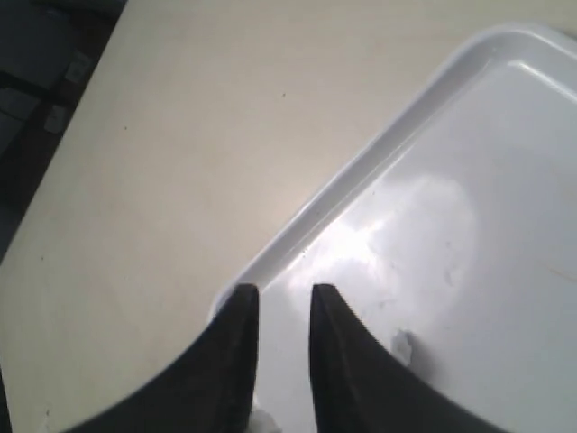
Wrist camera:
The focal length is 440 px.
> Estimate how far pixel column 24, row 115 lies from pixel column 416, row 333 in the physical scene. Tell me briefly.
About 164.2 cm, straight-line.
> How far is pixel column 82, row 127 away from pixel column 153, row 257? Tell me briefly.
Roughly 34.8 cm in a straight line.
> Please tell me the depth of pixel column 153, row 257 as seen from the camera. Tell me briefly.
Maybe 39.2 cm.
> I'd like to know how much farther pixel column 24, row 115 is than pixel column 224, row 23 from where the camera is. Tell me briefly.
107.3 cm more distance.
